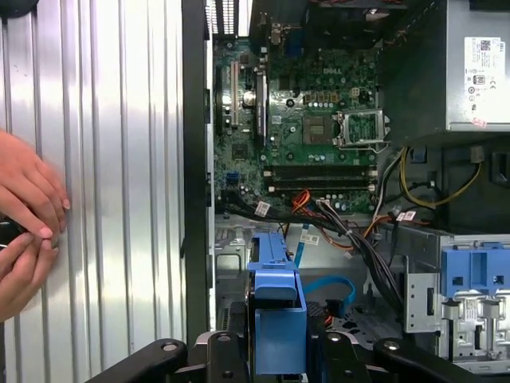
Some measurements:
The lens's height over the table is 0.460 m.
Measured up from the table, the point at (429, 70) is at 0.123 m.
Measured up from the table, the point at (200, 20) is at 0.175 m.
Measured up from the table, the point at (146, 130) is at 0.000 m.
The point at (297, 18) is 0.073 m above the table.
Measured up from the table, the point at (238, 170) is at 0.016 m.
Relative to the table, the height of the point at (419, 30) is 0.104 m.
